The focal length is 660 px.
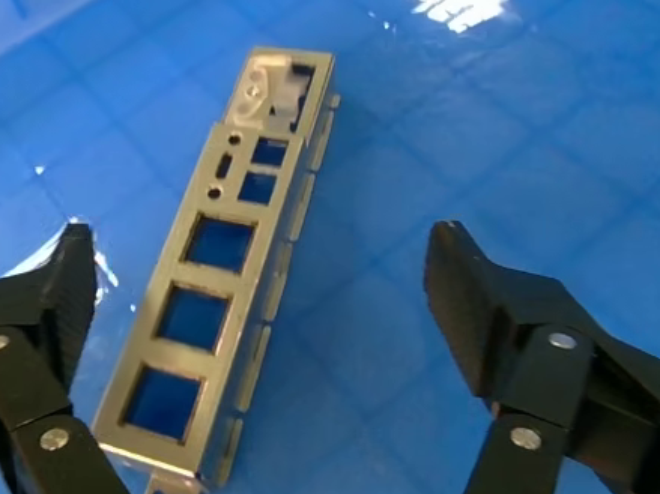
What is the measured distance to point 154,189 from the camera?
9.12 inches

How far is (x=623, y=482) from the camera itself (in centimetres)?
12.0

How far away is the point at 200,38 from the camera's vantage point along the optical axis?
26.8 centimetres

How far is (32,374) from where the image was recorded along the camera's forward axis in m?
0.102

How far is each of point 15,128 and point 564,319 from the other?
0.219 m

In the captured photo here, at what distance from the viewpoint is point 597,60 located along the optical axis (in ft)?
0.800

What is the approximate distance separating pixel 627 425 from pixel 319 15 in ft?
0.666

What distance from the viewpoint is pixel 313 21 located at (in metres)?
0.266

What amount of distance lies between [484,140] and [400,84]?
1.50 inches

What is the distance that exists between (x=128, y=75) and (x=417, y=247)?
13.9cm

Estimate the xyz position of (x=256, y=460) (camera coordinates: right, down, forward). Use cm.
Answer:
(-2.1, 6.0, 18.4)

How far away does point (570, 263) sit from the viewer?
8.15 inches

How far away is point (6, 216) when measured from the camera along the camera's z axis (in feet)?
0.757

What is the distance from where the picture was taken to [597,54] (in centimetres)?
24.5

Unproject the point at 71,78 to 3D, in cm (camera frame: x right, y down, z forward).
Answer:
(-10.9, -7.2, 26.2)

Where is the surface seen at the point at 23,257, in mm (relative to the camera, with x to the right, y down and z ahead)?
(-110, 4, 222)

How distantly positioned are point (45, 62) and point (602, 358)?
24.5 centimetres

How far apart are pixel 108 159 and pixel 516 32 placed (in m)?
0.160
